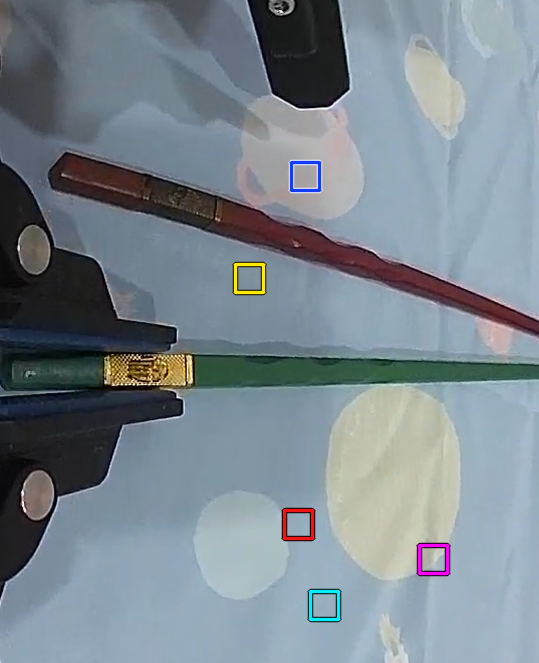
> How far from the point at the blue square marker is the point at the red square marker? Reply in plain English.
Measured point to point, the point at the red square marker and the point at the blue square marker are 9.3 centimeters apart.
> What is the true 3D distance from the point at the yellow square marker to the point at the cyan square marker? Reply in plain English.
The real-world distance between the point at the yellow square marker and the point at the cyan square marker is approximately 8.2 centimeters.
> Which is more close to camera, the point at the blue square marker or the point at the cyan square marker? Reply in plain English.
Comparing the point at the blue square marker with the point at the cyan square marker, the nearer to the camera is the point at the cyan square marker.
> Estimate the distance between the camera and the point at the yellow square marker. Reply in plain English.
Along the camera's viewing axis, the point at the yellow square marker is 15.1 centimeters out.
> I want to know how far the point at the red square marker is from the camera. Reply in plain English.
Seen from the camera, the point at the red square marker lies at a depth of 14.2 centimeters.
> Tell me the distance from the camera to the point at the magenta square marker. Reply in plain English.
The distance from the camera to the point at the magenta square marker is 16.1 centimeters.
